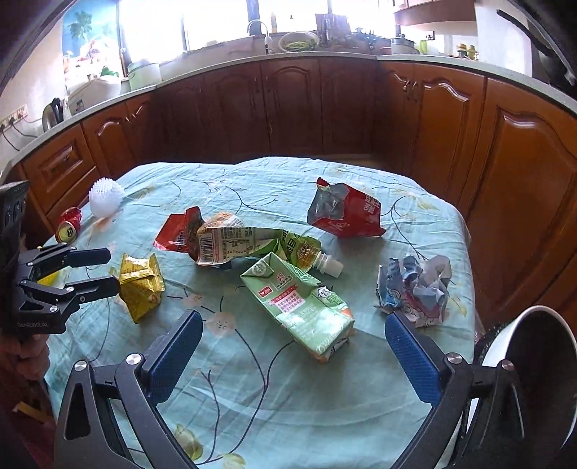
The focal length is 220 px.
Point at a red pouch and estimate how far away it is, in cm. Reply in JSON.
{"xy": [346, 211], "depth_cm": 20.0}
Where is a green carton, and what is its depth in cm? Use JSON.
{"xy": [299, 306], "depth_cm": 14.6}
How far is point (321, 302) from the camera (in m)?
0.148
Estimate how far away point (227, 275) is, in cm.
21.8
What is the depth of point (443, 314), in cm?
14.7
